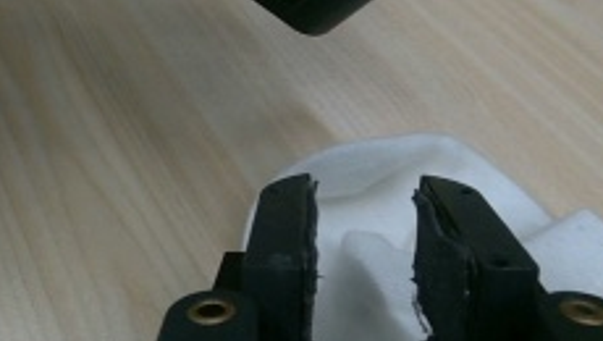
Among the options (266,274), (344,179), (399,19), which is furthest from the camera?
(399,19)

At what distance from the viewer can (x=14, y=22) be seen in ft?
0.579

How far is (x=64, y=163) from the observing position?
0.153 meters

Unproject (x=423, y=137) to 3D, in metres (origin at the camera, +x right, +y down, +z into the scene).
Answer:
(0.033, -0.009, 0.153)

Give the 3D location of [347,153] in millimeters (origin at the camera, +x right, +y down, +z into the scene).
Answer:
(12, -4, 143)

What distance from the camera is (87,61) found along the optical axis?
170 millimetres

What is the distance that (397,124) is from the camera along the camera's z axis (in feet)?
0.540

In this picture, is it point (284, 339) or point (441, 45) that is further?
point (441, 45)

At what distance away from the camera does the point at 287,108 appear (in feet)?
0.543

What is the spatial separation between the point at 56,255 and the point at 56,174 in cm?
2.3

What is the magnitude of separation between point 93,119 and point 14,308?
5.4 centimetres

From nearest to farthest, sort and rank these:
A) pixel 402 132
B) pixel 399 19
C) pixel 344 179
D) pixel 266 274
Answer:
1. pixel 266 274
2. pixel 344 179
3. pixel 402 132
4. pixel 399 19

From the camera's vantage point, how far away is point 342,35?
0.181 m

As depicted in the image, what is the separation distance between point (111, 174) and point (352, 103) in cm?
7.0

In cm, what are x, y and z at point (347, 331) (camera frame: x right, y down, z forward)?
(0.8, 3.0, 10.3)

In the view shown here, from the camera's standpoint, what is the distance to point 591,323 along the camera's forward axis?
0.204 feet

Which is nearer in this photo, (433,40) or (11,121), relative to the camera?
(11,121)

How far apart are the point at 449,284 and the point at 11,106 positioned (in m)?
0.136

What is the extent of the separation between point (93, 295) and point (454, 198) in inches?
3.58

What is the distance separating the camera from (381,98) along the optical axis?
169 millimetres

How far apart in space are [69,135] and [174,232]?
0.138 feet

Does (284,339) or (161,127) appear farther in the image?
(161,127)

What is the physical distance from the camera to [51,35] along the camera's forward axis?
175 mm
